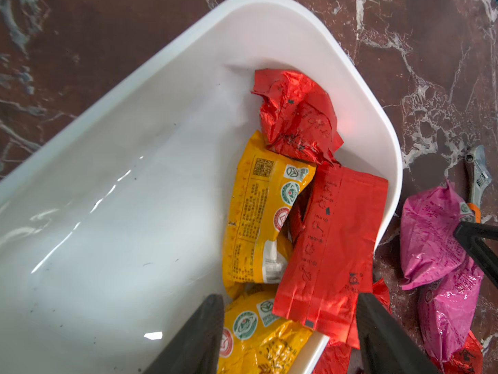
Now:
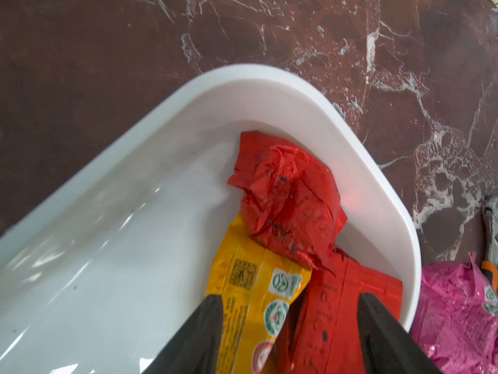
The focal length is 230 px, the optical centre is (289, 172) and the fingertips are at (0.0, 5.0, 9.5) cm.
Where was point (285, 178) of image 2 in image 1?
[292, 101]
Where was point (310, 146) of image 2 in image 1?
[312, 75]
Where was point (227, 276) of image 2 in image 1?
[251, 170]
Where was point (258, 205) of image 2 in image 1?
[273, 114]
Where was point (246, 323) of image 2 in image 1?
[267, 199]
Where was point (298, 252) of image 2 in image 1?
[305, 150]
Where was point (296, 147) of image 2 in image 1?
[301, 73]
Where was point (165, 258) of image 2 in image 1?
[200, 163]
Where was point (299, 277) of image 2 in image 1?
[307, 169]
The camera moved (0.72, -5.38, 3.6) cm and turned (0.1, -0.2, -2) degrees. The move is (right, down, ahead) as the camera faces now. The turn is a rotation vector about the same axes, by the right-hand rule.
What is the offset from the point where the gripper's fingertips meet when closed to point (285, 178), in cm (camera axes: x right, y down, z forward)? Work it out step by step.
Match in image 1: (292, 101)
Lens distortion: small
With the camera's turn undone = (292, 101) rotated by (-0.1, 0.2, 2) degrees = (295, 102)
Shift in y = 102 - 178 = -76 px
Pixels from centre = 102 - 172 = -70 px
Depth = (focal length · move down - pixels from centre · move ahead) / shift = (230 · (-5.38) - (-70) · 3.6) / (-76) = (-1237.4 - (-252)) / (-76) = -985.4 / (-76) = 13.0 cm
Right of the camera = (x - centre x) · depth / focal length = (285 - 289) · 13.0 / 230 = -0.2 cm
Down from the camera = (y - centre y) · depth / focal length = (178 - 172) · 13.0 / 230 = 0.3 cm
From the fingertips = (right, down, depth) - fingertips = (-0.2, 0.3, 13.0) - (0.0, 5.0, 9.5) = (-0.2, -4.7, 3.5) cm
Would closing now pinch that exact spot? no
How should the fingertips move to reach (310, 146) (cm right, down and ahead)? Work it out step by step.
Match in image 1: (312, 75)
Lens distortion: small, but non-square pixels can throw off triangulation
Depth by eye ≈ 13.9 cm
Right of the camera = (x - centre x) · depth / focal length = (310 - 289) · 13.9 / 230 = 1.3 cm
Down from the camera = (y - centre y) · depth / focal length = (146 - 172) · 13.9 / 230 = -1.6 cm
From the fingertips = (right, down, depth) - fingertips = (1.3, -1.6, 13.9) - (0.0, 5.0, 9.5) = (1.3, -6.6, 4.4) cm
Would closing now pinch that exact spot? no
